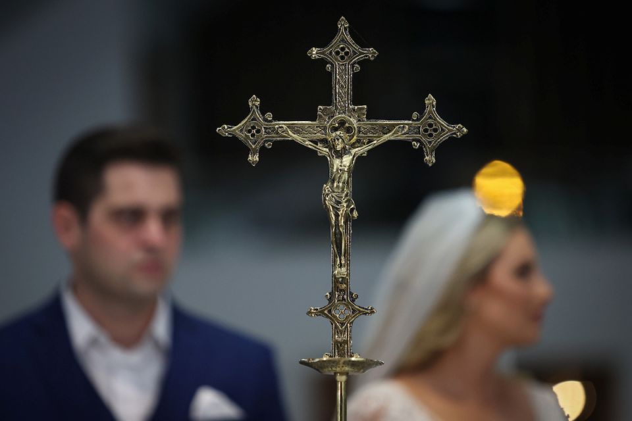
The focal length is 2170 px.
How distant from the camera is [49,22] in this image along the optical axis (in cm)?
847

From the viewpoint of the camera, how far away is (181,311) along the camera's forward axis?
809cm

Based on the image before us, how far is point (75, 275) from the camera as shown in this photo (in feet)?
25.9

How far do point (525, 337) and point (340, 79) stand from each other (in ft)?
10.4

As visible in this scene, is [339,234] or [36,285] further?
[36,285]

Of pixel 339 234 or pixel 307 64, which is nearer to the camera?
pixel 339 234

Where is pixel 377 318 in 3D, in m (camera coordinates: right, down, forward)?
(0.22, 0.39, 7.73)

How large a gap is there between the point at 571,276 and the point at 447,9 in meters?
1.19

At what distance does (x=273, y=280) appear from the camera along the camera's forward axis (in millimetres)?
8562

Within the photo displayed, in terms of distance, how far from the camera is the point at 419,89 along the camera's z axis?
8.70 metres

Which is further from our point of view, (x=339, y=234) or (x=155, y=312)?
(x=155, y=312)

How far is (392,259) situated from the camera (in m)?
8.19

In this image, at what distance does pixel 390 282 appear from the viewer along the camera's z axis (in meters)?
7.94

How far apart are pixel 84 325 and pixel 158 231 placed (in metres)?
0.46

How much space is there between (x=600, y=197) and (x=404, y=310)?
1.70 m

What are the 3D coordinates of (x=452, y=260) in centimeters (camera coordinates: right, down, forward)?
(48, 18, 766)

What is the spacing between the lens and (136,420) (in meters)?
7.52

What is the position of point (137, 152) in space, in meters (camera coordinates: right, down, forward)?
(-0.65, -0.21, 7.90)

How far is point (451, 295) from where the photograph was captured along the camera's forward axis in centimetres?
766

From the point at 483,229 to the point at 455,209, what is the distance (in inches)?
11.4

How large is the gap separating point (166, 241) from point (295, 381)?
0.79 metres
